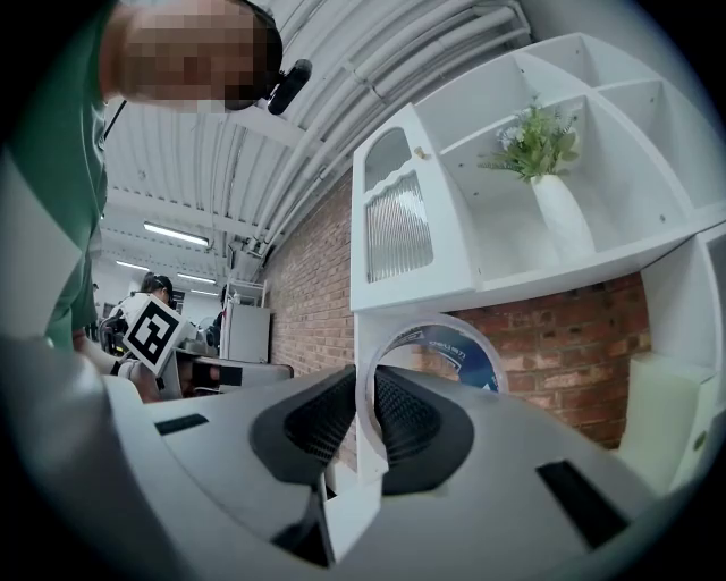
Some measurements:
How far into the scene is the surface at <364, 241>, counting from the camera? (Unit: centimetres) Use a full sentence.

Looking through the camera, the surface at <364, 241> is about 45.5 centimetres away.

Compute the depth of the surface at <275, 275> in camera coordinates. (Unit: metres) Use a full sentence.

The range from the camera to the surface at <275, 275> is 2.518 metres.

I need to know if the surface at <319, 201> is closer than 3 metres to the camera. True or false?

True

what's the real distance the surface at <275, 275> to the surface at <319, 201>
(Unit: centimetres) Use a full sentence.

From the surface at <275, 275> to the surface at <319, 201> it is 142.8 centimetres.

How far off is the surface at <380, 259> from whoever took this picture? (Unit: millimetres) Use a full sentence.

Along the camera's viewing axis, the surface at <380, 259> is 404 millimetres out.

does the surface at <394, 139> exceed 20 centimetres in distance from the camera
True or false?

True

